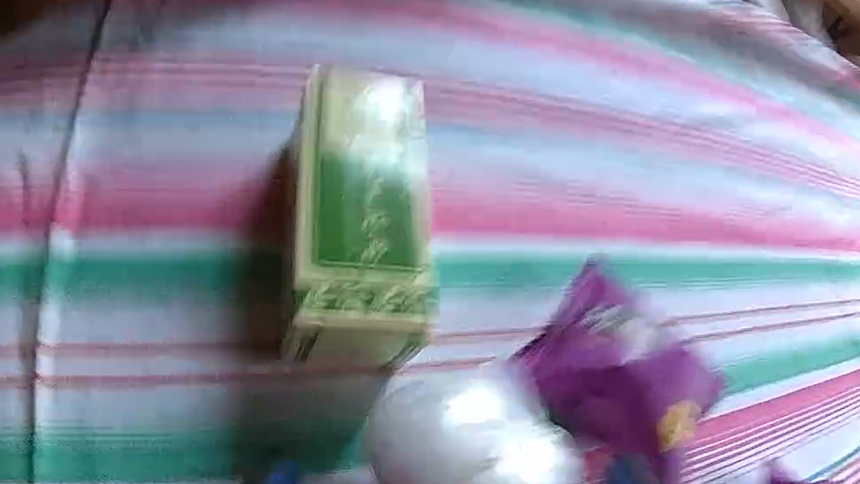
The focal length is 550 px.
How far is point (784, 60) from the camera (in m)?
0.336
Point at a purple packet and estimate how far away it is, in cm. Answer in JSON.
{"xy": [618, 373], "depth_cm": 13.9}
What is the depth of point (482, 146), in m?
0.187
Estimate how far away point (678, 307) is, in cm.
19.8
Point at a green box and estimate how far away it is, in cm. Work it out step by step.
Location: (366, 218)
Edges: (292, 214), (429, 221)
Span in the image = sqrt((429 - 292)**2 + (221 - 214)**2) = 137 px
Real span ~ 3.3 cm
Distance = focal length * real span / span in the image = 550 * 3.3 / 137 = 13.2 cm
